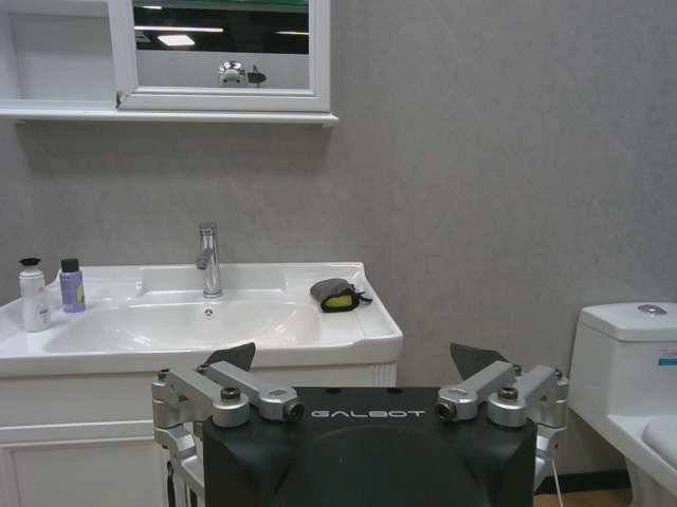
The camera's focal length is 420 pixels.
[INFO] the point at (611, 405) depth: 1128mm
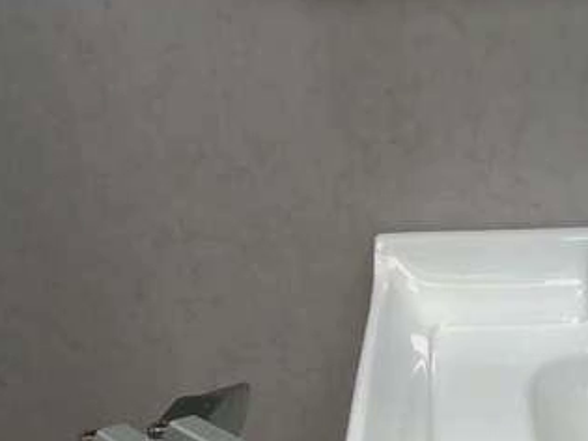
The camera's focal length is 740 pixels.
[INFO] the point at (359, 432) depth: 502mm
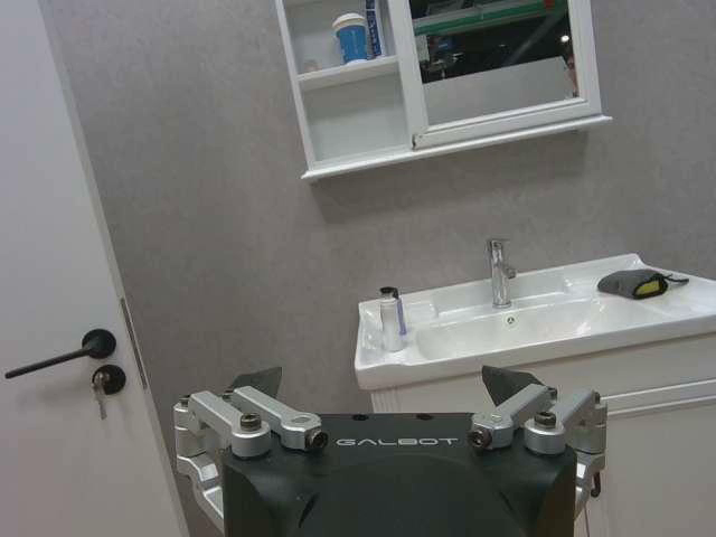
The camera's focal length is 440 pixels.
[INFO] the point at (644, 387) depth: 837mm
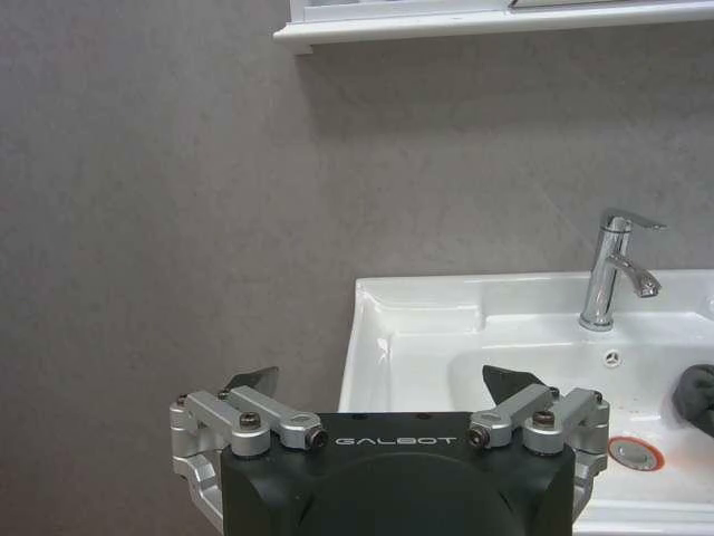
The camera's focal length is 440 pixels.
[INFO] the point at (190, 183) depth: 742mm
